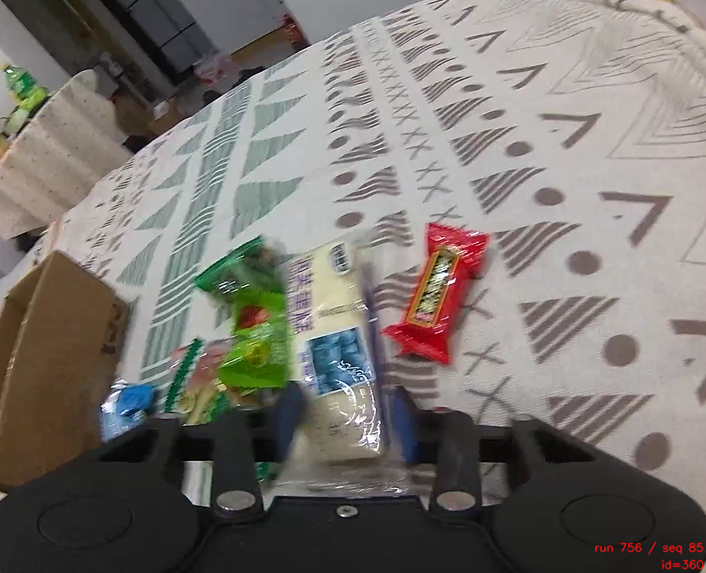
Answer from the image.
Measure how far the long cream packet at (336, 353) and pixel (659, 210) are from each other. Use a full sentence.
The segment joining the long cream packet at (336, 353) and pixel (659, 210) has a length of 18.3 centimetres.
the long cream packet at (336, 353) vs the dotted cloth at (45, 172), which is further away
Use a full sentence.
Looking at the long cream packet at (336, 353) and the dotted cloth at (45, 172), the one further back is the dotted cloth.
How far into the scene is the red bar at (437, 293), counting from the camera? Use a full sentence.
From where the picture was taken, the red bar at (437, 293) is about 16.9 centimetres away.
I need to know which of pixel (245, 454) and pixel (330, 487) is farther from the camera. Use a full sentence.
Of pixel (245, 454) and pixel (330, 487), the more distant from the viewpoint is pixel (330, 487).
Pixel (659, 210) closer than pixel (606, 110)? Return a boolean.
true
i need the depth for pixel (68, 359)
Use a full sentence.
As far as I can tell, pixel (68, 359) is 22.5 centimetres from the camera.
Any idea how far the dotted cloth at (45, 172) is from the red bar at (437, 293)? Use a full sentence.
The vector from the dotted cloth at (45, 172) to the red bar at (437, 293) has a length of 106.6 centimetres.
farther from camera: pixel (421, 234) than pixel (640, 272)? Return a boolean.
true
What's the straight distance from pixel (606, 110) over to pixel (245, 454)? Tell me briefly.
Straight-line distance, pixel (606, 110) to pixel (245, 454): 27.7 centimetres.
